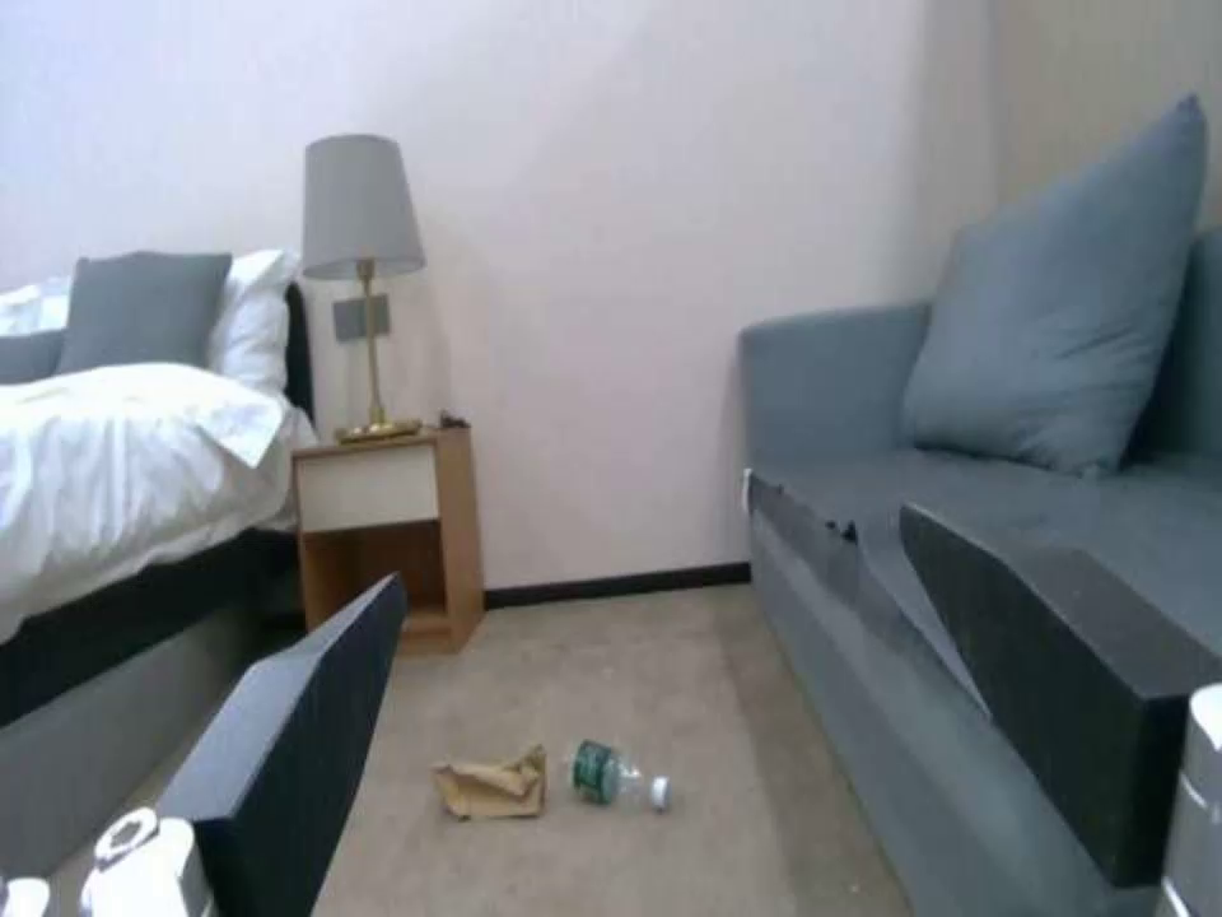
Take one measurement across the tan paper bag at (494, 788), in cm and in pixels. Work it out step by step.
Real span ≈ 16.4 cm
Edge pixels: (442, 798), (545, 779)
Span in the image = √((545 - 442)² + (798 - 779)²) = 105 px
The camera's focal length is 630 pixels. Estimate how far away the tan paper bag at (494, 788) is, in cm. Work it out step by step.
Distance = focal length × real span / span in the image = 630 × 16.4 / 105 = 98.4 cm
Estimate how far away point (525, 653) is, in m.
1.529
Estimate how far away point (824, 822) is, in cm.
85.8
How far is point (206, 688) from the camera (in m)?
1.404
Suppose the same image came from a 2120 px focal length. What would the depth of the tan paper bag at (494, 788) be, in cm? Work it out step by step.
Distance = focal length × real span / span in the image = 2120 × 16.4 / 105 = 331.1 cm
